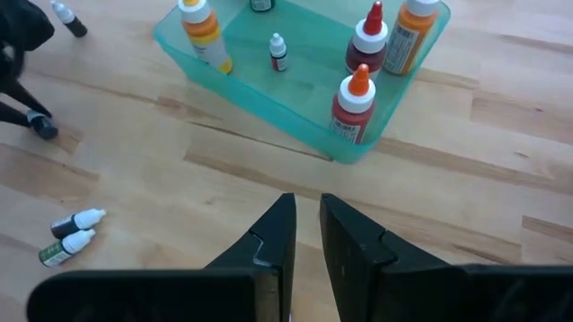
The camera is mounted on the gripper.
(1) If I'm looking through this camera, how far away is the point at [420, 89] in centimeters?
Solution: Maybe 33.0 cm.
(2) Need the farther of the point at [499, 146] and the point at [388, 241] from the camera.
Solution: The point at [499, 146], I'd say.
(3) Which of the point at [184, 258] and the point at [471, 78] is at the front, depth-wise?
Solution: The closer one is the point at [184, 258].
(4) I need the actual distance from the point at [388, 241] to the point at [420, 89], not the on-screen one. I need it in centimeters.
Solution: Somewhere around 30.5 cm.
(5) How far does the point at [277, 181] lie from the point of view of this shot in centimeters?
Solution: I'd estimate 30.2 cm.
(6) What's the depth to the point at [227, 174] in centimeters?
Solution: It's 30.8 cm away.
